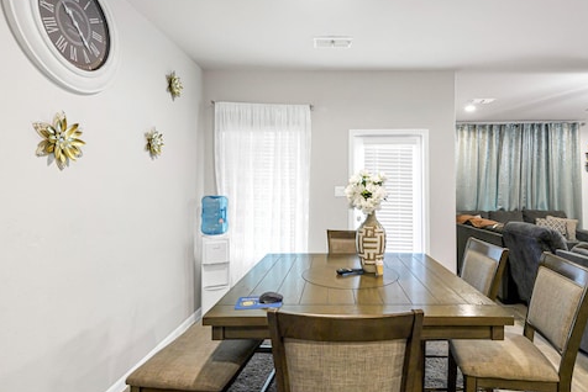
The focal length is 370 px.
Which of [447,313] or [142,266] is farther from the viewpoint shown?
[142,266]

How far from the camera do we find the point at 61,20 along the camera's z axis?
6.53ft

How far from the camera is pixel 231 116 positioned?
13.0ft

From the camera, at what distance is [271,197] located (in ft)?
12.9

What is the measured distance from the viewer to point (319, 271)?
214 cm

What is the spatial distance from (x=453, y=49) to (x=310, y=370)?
10.4 feet

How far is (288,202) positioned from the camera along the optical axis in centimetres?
393

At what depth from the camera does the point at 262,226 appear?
3.93 metres

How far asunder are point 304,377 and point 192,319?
9.49ft

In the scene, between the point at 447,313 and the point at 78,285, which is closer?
the point at 447,313

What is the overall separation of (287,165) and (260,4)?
1.66m

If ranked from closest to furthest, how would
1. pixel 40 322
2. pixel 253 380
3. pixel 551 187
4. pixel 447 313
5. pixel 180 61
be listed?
pixel 447 313
pixel 40 322
pixel 253 380
pixel 180 61
pixel 551 187

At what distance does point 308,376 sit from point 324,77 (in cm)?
342

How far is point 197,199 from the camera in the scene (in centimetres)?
390

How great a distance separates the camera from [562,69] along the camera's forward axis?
3.71m

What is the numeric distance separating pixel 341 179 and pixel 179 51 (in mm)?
1963

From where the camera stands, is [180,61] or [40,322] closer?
[40,322]

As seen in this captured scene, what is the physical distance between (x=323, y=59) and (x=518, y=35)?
1.69 metres

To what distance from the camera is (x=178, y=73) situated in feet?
11.4

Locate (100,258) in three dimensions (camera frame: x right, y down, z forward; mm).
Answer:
(-1149, 377, 2321)

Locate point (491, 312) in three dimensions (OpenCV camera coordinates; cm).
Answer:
(75, 45, 135)

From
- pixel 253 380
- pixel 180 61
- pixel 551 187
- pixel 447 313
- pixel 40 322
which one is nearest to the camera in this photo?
pixel 447 313

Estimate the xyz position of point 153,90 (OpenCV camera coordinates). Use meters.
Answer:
(-1.08, -0.81, 3.00)
